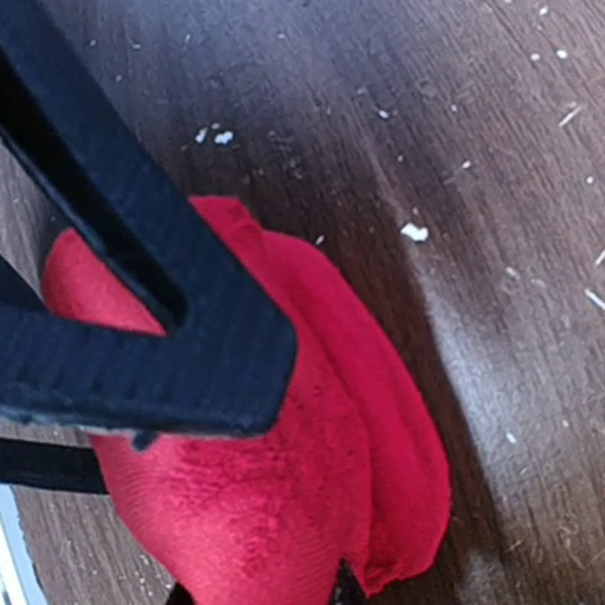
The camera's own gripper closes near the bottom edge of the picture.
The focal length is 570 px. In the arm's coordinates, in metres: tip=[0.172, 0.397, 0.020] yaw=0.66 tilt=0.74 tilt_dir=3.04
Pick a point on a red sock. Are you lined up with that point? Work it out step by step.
Red sock: at (250, 522)
Spot straight below the gripper: (314, 555)
Error right in the picture ≈ 0.012 m (measured parallel to the ground, though from here the point appears left of the landing spot)
Error up in the picture ≈ 0.021 m
Picture right, in the arm's axes = (cos(yaw), sin(yaw)) = (cos(0.66), sin(0.66)) = (0.790, 0.613)
Picture up, in the arm's axes = (-sin(yaw), cos(yaw)) = (-0.613, 0.790)
Move = error right × picture right + error up × picture up = 0.012 × (0.790, 0.613) + 0.021 × (-0.613, 0.790) = (-0.003, 0.024) m
New position = tip + move = (0.172, 0.397) + (-0.003, 0.024) = (0.169, 0.421) m
Length of the move = √((-0.003)² + 0.024²) = 0.024 m
Lined up (within 0.02 m)? 0.024 ≥ 0.02, so no
